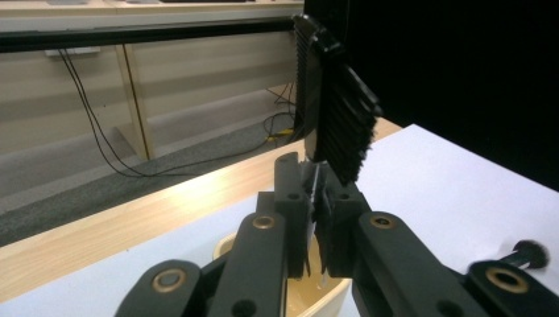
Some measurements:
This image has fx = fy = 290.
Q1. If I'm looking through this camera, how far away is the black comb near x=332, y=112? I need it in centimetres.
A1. Approximately 7.1 cm

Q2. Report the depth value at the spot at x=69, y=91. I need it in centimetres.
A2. Approximately 108.1 cm

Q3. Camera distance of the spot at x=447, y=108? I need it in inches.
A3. Approximately 42.0 in

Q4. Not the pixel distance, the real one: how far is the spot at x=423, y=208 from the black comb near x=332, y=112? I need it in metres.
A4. Approximately 0.410 m

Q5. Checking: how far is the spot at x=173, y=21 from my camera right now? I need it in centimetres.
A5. Approximately 112.4 cm

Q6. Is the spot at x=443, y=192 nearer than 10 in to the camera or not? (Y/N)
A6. N

